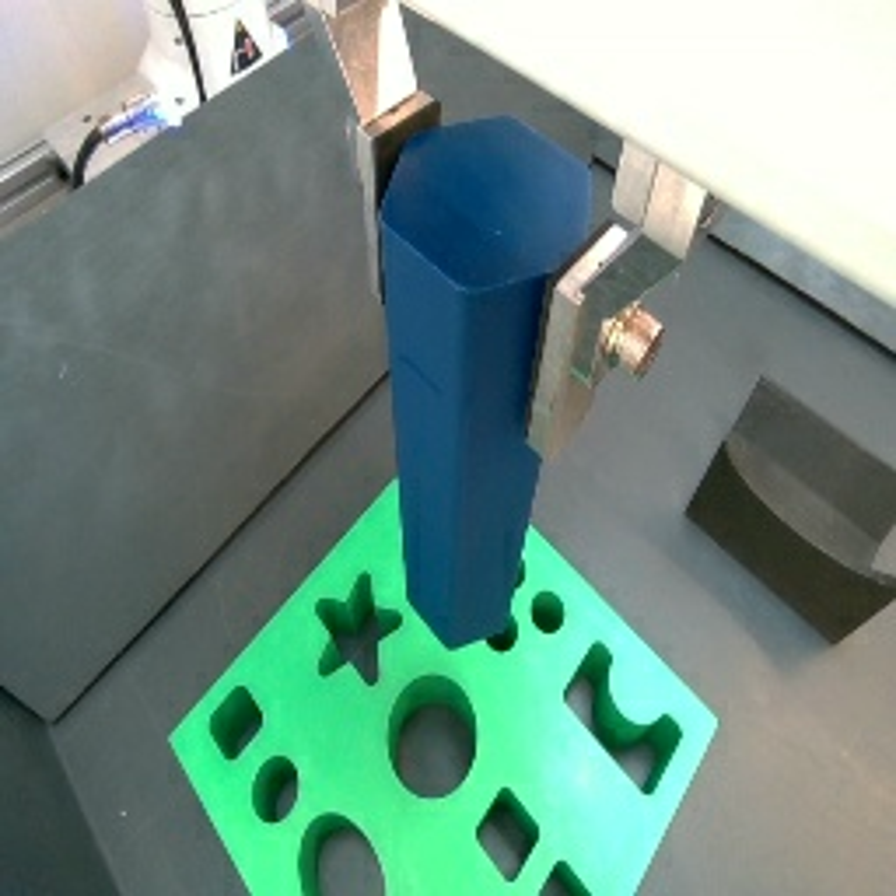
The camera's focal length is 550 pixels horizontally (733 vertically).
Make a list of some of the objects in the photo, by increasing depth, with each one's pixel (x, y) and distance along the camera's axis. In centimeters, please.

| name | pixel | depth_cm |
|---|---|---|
| green shape sorter board | [586, 747] | 31.3 |
| black curved block | [789, 495] | 42.5 |

